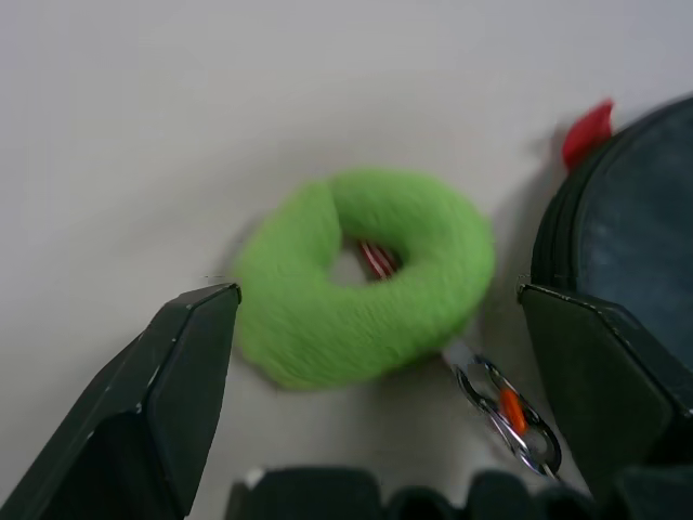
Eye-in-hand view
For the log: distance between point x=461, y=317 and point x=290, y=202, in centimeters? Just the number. 5.9
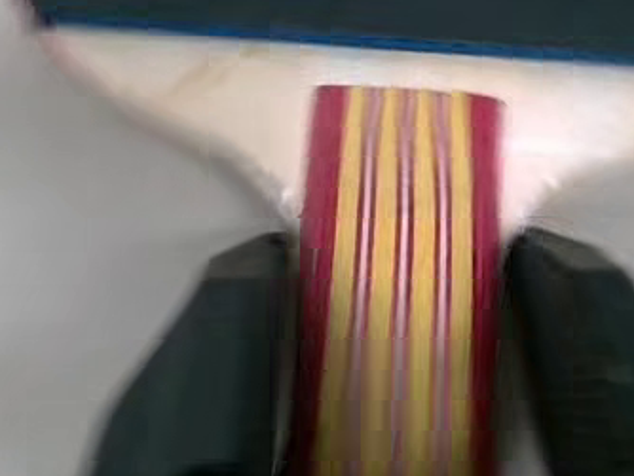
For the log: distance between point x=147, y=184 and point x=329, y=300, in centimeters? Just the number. 4.5
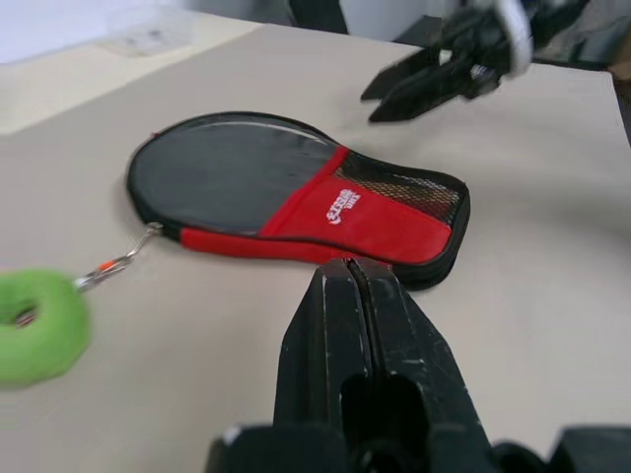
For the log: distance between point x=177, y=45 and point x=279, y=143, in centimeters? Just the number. 35.5
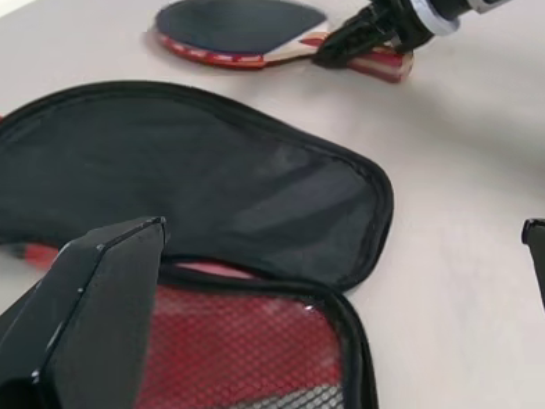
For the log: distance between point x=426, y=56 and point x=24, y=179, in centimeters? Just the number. 33.3
